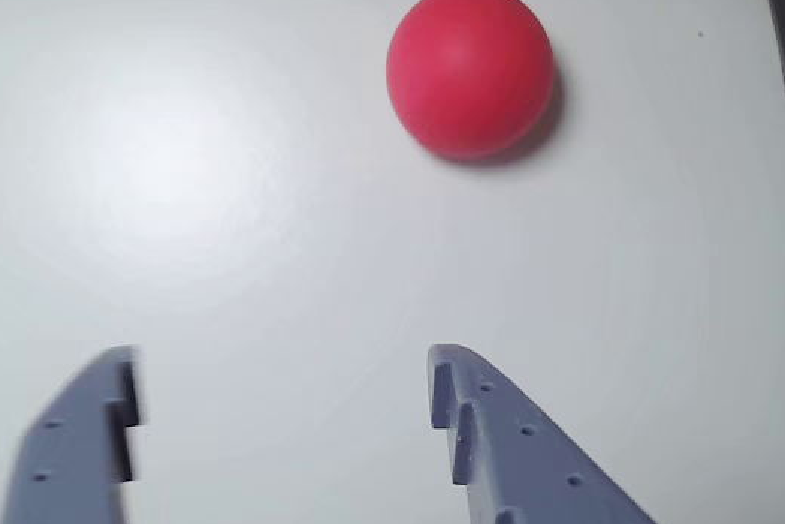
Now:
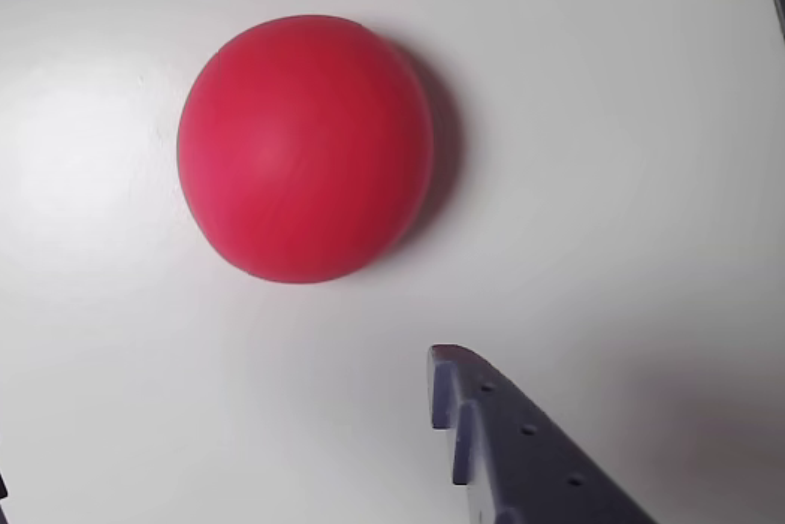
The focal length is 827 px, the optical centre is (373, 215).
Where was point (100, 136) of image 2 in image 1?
[311, 59]
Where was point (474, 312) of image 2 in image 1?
[555, 220]
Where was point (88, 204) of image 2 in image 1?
[293, 102]
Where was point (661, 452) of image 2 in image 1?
[676, 354]
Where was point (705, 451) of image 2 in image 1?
[708, 361]
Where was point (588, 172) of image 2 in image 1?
[640, 142]
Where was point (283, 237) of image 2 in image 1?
[455, 109]
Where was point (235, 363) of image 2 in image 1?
[381, 228]
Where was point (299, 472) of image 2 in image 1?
[412, 319]
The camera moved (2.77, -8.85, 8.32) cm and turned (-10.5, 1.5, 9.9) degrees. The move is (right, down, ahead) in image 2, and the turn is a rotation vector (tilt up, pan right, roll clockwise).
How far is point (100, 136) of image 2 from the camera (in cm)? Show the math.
Match in image 1: (311, 59)
Lens distortion: too large to triangulate
Depth by eye ≈ 21.3 cm
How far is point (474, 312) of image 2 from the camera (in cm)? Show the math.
Match in image 1: (555, 220)
Lens distortion: small
Without the rotation = (555, 220) rotated by (10.5, -1.5, -9.9) degrees = (521, 38)
Shift in y = 38 − 312 = -274 px
Pixels from centre = 38 − 215 = -177 px
Depth = (focal length × move down − pixels from centre × move ahead) ÷ shift = (827 × (-8.85) − (-177) × 8.32) ÷ (-274) = (-7318.95 − (-1472.64)) ÷ (-274) = -5846.31 ÷ (-274) = 21.3 cm
